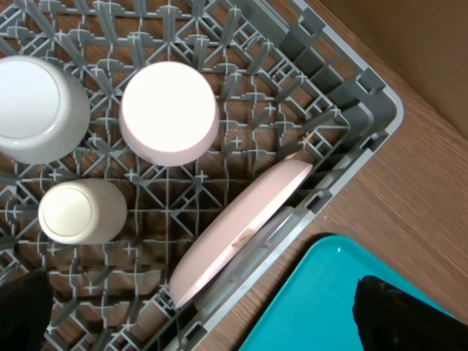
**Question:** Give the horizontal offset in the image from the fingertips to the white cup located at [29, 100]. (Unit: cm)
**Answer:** 17.5 left

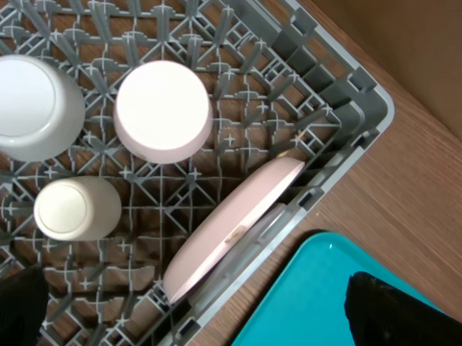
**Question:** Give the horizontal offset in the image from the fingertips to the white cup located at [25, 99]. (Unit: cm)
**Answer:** 17.5 left

